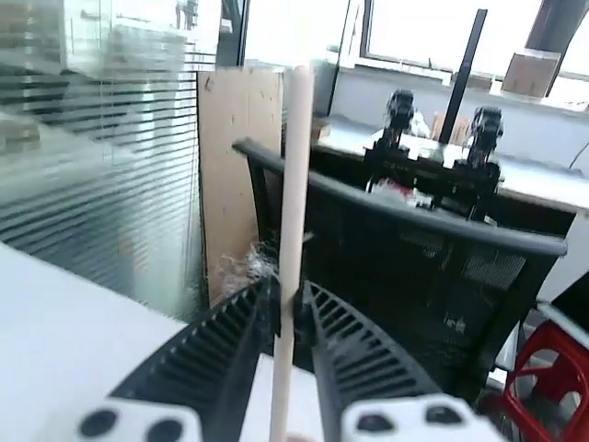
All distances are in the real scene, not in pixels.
The distance from point (239, 310) to point (558, 35) is 79.2 in.
The estimated depth of point (327, 306) from the camera is 4.6 in.
The distance from the camera to point (354, 372) is 3.6 in.
The distance from the camera to point (558, 35) is 65.2 in.
The z-distance from the camera to point (239, 310) is 4.4 in.
The range from the camera to point (73, 376) is 17.2 in.
